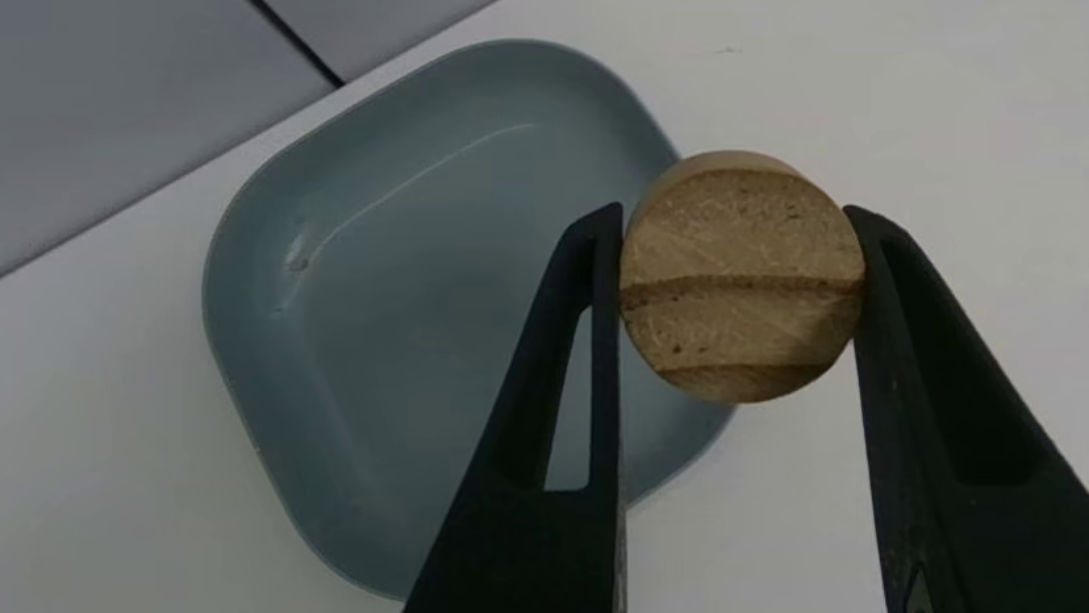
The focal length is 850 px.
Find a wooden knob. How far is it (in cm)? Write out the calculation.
Location: (739, 262)
Endpoints: (741, 151), (741, 401)
Size in the image = 401 − 151 = 250 px
Actual size ≈ 3.2 cm
Depth = focal length × actual size / size in the image = 850 × 3.2 / 250 = 10.9 cm
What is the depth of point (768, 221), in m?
0.105
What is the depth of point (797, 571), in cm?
23.0
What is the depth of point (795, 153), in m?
0.261
